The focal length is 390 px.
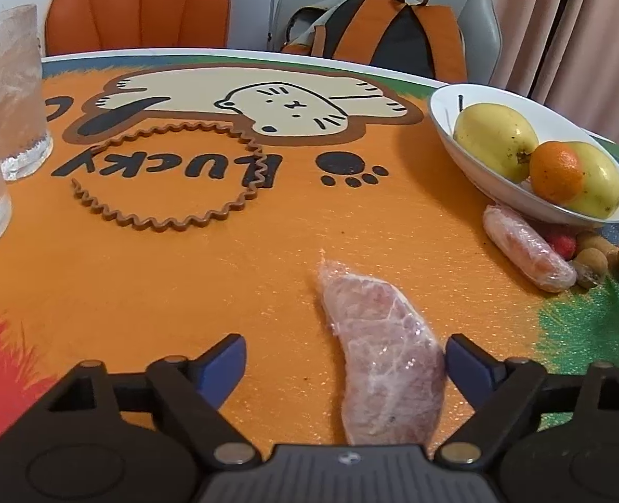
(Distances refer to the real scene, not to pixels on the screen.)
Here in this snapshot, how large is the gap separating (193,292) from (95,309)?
0.177ft

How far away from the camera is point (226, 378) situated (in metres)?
0.121

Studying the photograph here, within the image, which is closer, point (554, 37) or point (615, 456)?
point (615, 456)

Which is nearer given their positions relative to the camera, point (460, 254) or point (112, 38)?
point (460, 254)

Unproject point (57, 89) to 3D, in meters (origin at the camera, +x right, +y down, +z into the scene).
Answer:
(-0.301, -0.186, 0.353)

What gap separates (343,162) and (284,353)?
0.527 ft

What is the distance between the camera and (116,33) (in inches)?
30.35

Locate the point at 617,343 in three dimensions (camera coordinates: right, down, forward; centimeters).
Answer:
(19.6, 6.0, 18.5)

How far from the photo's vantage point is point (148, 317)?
0.580 ft

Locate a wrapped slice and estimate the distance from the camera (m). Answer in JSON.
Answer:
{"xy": [382, 359], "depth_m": 0.143}

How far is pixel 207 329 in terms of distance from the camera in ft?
0.579

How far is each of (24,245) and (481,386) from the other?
25.5 centimetres

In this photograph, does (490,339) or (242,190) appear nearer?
(490,339)

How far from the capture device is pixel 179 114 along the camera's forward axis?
1.027ft

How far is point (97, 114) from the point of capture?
0.309 meters

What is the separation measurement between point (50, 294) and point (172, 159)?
0.133m

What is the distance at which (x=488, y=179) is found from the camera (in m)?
0.233

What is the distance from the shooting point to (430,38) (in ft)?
1.994
